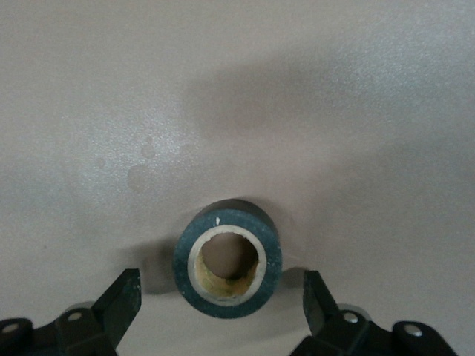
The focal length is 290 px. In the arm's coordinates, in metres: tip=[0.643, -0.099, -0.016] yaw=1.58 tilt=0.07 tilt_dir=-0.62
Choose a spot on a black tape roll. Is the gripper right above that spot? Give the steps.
Black tape roll: pixel (218, 297)
Spot straight below the gripper: (221, 289)
Offset right in the picture ≈ 0.002 m
Offset up in the picture ≈ 0.012 m, after correcting for the viewing angle (in raw pixels, the point is below the landing spot)
Picture right, in the arm's axes = (cos(yaw), sin(yaw)) = (cos(1.58), sin(1.58)) = (-0.009, 1.000)
Picture up, in the arm's axes = (-sin(yaw), cos(yaw)) = (-1.000, -0.009)
Move = offset right × picture right + offset up × picture up = 0.002 × (-0.009, 1.000) + 0.012 × (-1.000, -0.009) = (-0.012, 0.002) m
Goal = tip + move = (0.643, -0.099) + (-0.012, 0.002) = (0.631, -0.097) m
Distance to move = √((-0.012)² + 0.002²) = 0.012 m
Lined up (within 0.02 m)? 0.012 < 0.02, so yes
